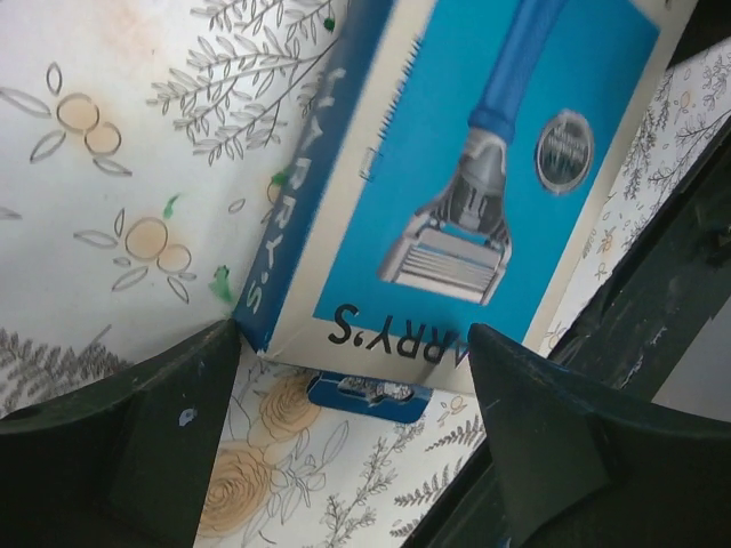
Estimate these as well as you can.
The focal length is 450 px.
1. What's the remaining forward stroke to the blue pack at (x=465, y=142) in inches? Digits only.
1.5
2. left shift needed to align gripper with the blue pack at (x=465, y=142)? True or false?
false
